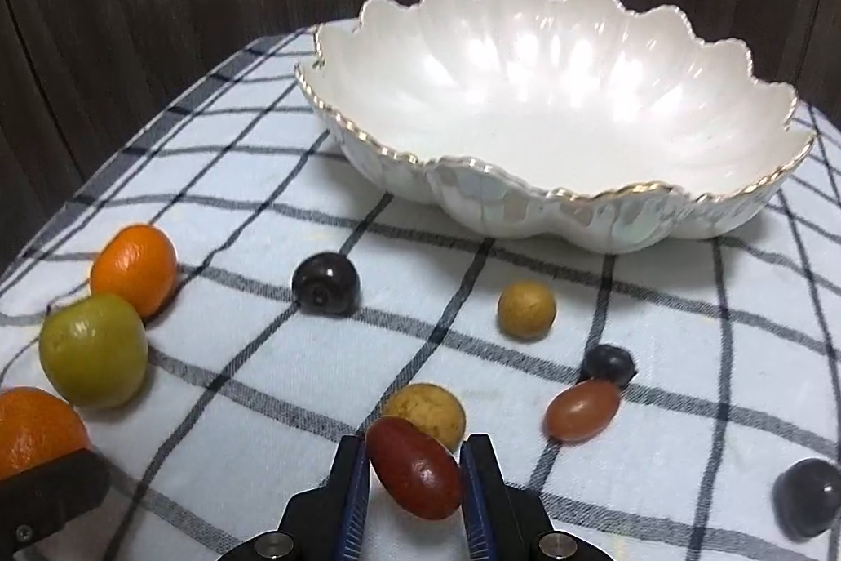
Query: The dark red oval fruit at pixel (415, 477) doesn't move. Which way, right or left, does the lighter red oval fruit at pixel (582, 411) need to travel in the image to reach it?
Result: Left.
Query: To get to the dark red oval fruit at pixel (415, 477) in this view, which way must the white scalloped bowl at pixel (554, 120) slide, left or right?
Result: Left.
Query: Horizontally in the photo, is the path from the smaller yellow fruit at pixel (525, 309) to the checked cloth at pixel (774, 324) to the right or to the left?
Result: Right.
